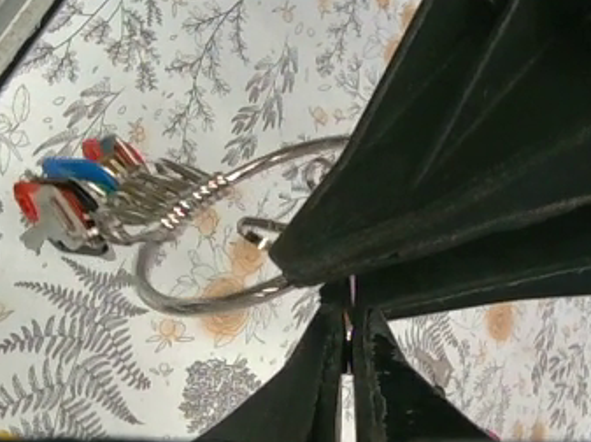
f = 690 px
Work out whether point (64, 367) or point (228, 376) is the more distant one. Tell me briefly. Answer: Seen from the camera, of point (64, 367) and point (228, 376) the further one is point (228, 376).
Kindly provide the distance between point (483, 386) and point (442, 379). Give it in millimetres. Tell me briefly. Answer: The real-world distance between point (483, 386) and point (442, 379) is approximately 62 millimetres.
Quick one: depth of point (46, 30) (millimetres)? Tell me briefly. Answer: Along the camera's viewing axis, point (46, 30) is 394 millimetres out.
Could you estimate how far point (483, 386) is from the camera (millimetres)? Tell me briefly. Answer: From where the picture was taken, point (483, 386) is about 630 millimetres away.
